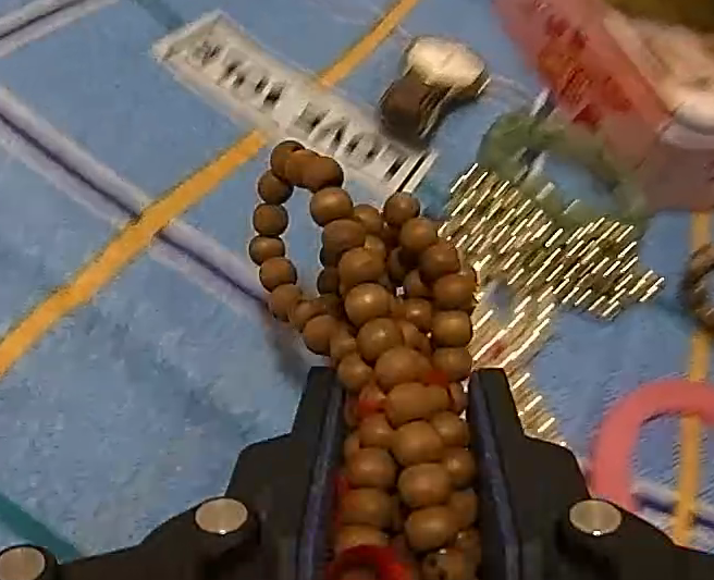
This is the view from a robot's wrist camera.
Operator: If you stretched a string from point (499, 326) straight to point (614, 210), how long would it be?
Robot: ~9.1 cm
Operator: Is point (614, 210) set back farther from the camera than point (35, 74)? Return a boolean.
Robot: true
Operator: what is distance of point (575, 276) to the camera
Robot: ~20.0 cm
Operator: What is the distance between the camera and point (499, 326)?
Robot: ~18.3 cm
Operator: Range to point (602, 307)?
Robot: ~20.3 cm
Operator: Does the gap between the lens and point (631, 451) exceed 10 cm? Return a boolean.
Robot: true
